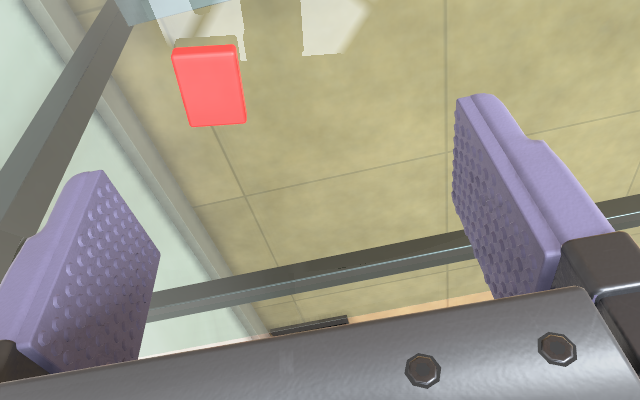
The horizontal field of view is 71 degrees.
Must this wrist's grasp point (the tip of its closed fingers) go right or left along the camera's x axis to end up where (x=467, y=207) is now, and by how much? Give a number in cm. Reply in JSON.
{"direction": "right", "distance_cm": 4.9}

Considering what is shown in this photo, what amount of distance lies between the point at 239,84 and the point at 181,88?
2.6 cm

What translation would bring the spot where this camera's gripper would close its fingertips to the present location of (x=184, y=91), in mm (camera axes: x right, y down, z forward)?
(-53, -45, 72)

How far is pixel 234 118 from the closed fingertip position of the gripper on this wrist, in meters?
0.098

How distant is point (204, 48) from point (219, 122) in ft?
0.118

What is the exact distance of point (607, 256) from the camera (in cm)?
7.3

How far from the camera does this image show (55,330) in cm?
9.1

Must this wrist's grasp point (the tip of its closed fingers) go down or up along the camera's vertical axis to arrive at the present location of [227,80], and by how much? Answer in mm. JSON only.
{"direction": "up", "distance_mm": 49}

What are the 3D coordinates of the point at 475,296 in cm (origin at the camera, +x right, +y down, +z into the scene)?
(64.5, 40.0, 185.7)

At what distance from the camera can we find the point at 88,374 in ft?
0.226

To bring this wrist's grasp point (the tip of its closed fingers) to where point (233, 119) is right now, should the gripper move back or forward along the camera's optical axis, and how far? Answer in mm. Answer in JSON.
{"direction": "forward", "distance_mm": 85}

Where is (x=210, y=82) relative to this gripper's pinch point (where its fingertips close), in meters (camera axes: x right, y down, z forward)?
(-0.041, -0.049, 0.070)

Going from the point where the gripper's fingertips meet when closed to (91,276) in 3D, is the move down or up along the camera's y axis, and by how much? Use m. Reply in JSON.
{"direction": "down", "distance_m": 0.023}

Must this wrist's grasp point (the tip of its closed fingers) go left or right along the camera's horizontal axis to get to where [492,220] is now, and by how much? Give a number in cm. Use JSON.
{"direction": "right", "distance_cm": 4.8}

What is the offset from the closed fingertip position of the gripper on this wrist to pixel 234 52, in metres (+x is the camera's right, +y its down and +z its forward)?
(-0.028, -0.060, 0.063)

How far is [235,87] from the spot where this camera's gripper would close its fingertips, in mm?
92

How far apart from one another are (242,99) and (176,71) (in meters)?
0.031

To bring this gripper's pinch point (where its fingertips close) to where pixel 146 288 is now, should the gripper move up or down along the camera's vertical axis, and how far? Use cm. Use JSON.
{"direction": "down", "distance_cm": 3.1}

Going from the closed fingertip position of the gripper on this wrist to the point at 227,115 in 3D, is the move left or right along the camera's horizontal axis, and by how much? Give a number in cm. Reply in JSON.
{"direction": "left", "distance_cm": 3.6}

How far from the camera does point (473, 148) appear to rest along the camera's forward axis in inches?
4.19
